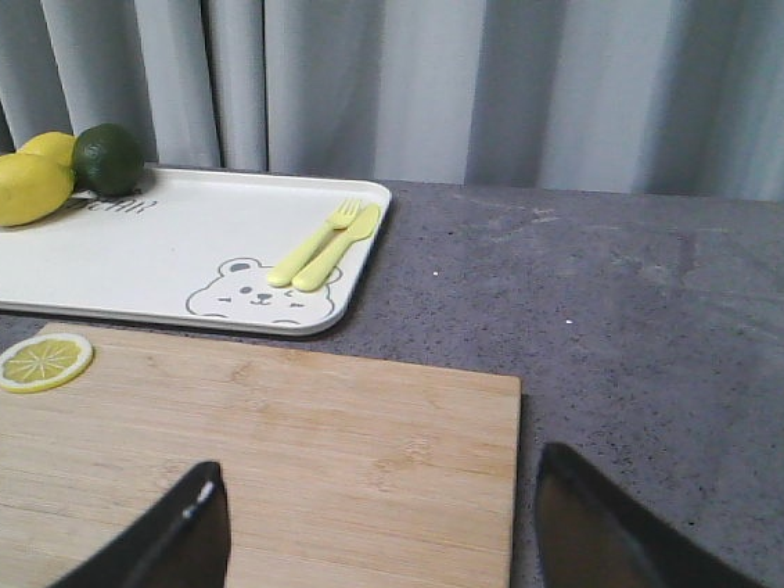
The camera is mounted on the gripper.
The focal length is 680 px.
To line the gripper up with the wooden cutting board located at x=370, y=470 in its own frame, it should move 0.006 m to the left and 0.129 m down.
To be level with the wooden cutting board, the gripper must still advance 0.207 m.
